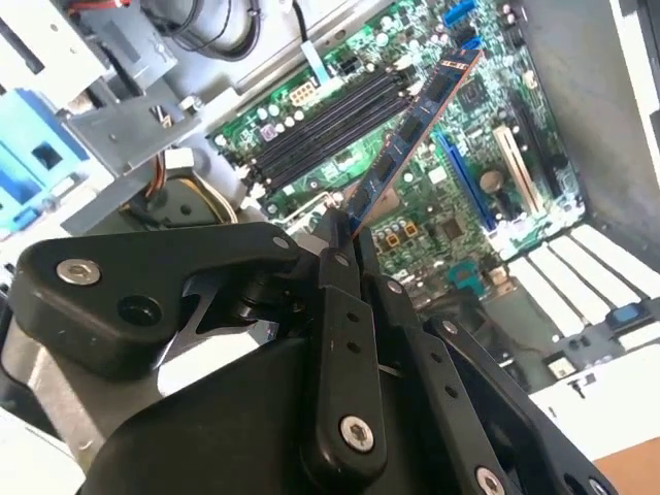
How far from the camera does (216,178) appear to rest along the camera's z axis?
0.362 m

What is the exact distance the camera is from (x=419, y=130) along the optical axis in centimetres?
14.2

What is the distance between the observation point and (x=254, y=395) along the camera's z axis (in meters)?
0.069

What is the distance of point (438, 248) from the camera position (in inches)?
15.14

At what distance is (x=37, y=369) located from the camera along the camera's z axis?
6.7 cm

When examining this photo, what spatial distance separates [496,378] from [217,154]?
31.0 centimetres

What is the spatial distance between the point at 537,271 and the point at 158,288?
1.184 feet

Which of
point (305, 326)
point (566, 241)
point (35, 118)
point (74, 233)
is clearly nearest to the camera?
point (305, 326)

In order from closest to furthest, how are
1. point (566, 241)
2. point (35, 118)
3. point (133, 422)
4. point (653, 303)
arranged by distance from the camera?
1. point (133, 422)
2. point (35, 118)
3. point (653, 303)
4. point (566, 241)

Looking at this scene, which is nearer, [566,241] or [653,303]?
[653,303]

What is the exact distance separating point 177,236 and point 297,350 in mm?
37

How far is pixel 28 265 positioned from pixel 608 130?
0.323m

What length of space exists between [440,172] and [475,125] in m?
0.047

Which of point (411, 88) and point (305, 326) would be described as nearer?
point (305, 326)

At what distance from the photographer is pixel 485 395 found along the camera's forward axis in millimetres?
97

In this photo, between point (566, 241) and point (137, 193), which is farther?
point (566, 241)

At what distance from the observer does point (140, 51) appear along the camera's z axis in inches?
10.55

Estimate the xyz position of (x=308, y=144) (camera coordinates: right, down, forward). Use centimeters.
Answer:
(-1.7, -8.4, 33.4)

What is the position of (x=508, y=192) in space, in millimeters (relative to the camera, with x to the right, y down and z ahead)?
(159, -48, 360)

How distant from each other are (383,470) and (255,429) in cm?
2.0

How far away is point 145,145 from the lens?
0.796 feet

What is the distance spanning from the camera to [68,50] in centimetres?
17.6

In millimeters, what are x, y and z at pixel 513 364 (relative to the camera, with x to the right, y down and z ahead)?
(129, 82, 283)
